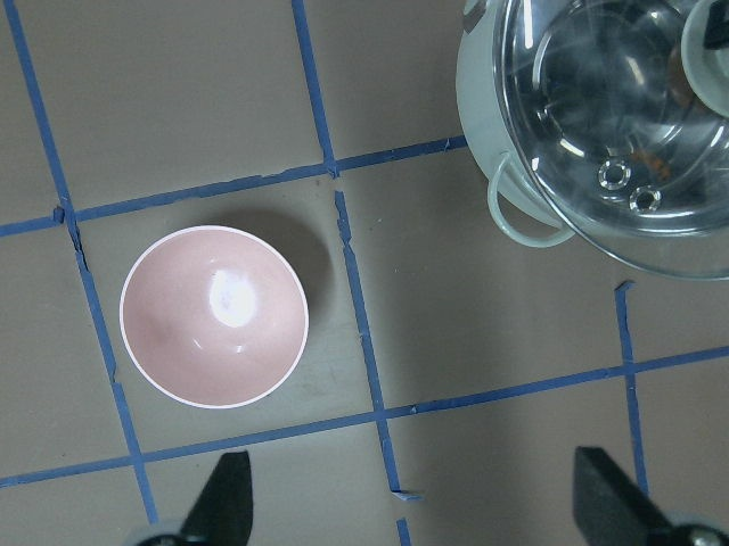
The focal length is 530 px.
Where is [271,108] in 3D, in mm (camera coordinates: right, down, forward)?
(-84, -141, 454)

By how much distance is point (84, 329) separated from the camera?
48.5 centimetres

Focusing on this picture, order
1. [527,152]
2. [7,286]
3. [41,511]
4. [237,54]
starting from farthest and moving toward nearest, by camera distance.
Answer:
[41,511] > [7,286] > [237,54] > [527,152]

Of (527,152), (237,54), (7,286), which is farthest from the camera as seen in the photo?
(7,286)

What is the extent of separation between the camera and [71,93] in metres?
0.45

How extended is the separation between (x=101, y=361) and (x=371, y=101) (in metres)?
0.34

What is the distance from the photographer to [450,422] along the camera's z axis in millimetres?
504

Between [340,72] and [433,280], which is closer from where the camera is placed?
[340,72]

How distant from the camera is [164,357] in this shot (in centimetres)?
44.6

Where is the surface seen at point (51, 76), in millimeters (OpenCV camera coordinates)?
(-271, -167, 447)

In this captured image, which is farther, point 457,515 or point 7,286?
point 457,515

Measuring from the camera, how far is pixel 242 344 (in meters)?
0.48

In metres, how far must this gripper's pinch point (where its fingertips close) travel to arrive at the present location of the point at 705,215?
0.31

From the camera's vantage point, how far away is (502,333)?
48.9cm

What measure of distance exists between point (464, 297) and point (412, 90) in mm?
189

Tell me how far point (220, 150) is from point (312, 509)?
352 millimetres

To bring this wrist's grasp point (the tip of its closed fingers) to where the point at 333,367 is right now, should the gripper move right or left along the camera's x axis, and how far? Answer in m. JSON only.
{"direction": "left", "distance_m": 0.046}

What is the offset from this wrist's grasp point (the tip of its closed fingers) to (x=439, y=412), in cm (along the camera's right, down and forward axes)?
(5.4, 7.5, 34.1)

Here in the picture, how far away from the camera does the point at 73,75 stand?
447mm

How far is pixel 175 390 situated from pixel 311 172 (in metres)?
0.22

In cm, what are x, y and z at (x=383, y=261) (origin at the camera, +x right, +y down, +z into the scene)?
(1.2, -1.0, 47.7)

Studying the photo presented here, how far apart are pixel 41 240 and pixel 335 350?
0.925ft

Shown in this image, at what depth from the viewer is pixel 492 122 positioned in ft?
1.16

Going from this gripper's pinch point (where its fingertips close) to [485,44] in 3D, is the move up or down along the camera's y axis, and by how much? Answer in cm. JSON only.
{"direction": "up", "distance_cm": 20.5}

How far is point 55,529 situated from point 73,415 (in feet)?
0.41

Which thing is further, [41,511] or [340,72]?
[41,511]

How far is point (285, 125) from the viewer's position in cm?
45.7
